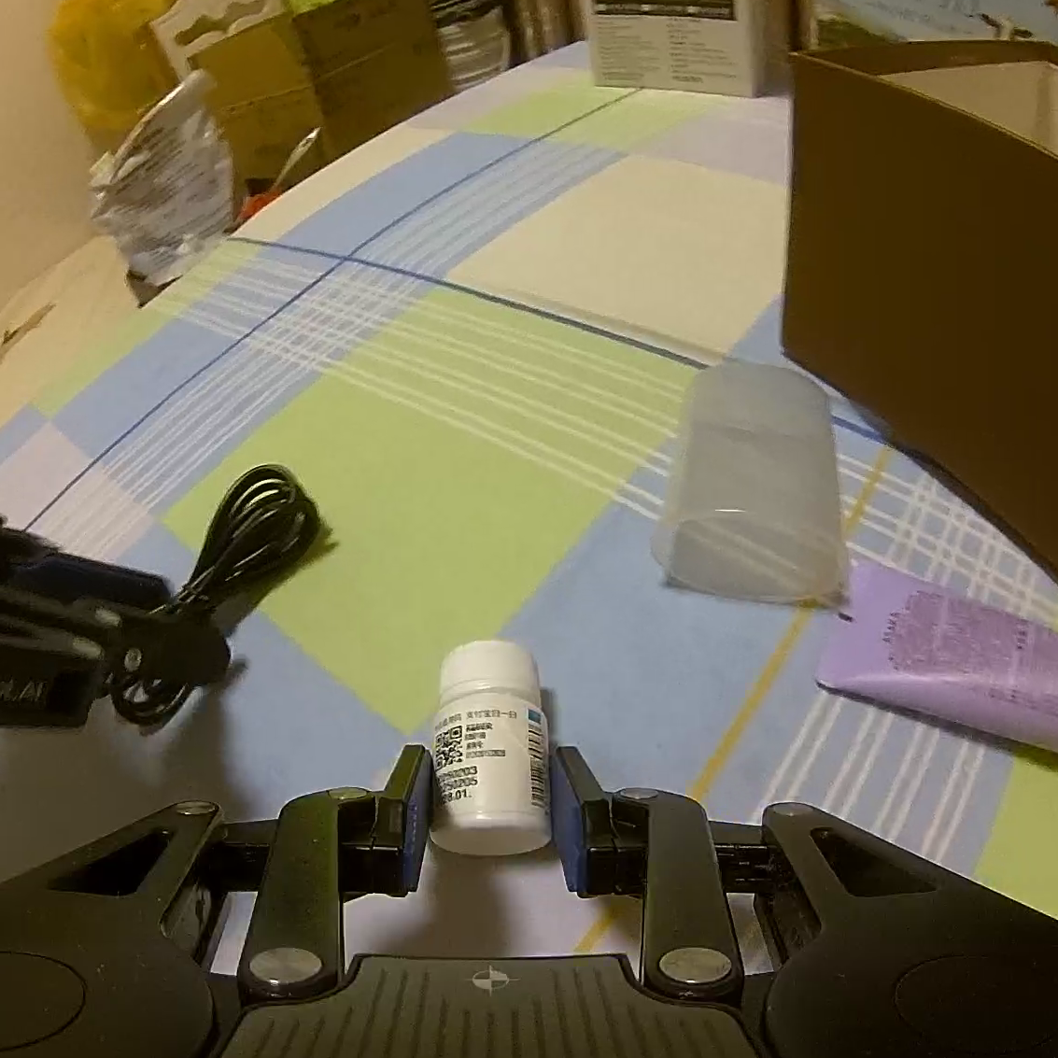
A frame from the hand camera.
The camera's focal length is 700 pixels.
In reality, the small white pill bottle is 2.3 cm wide.
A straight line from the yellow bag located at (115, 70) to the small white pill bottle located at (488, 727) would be 156.3 cm long.
